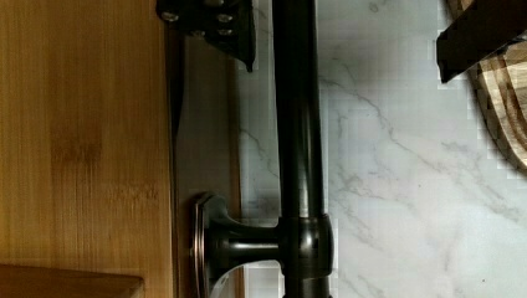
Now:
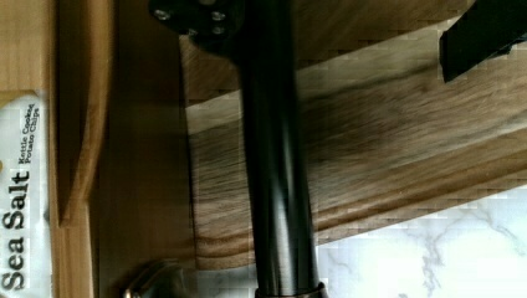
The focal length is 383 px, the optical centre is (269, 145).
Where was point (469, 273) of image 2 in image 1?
out of view
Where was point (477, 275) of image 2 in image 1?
out of view
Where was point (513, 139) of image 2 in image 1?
out of view
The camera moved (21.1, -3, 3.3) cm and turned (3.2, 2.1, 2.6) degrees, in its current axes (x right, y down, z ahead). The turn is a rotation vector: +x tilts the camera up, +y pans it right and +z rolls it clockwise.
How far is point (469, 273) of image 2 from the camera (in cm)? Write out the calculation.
Same point in image 1: out of view, so can't triangulate
Depth: about 19.6 cm
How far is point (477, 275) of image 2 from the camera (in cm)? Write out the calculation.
Same point in image 1: out of view, so can't triangulate
Depth: about 19.6 cm
